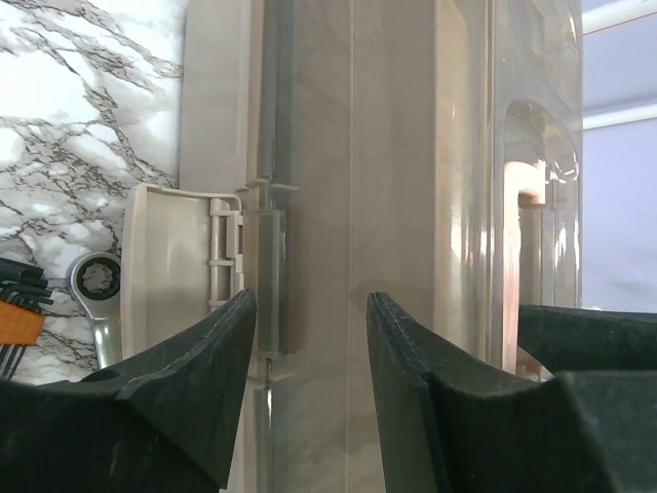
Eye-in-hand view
1. Let me know the depth of pixel (303,437).
Approx. 7.1 inches.
2. Depth of pixel (116,36) from the viewer?
Approx. 10.0 inches.
3. please estimate depth for pixel (228,366)
Approx. 4.2 inches.
4. Between pixel (116,36) and pixel (303,437), what's the distance?
Approx. 10.4 inches.
5. How far away from the viewer does pixel (136,308) sit?
Approx. 6.6 inches.
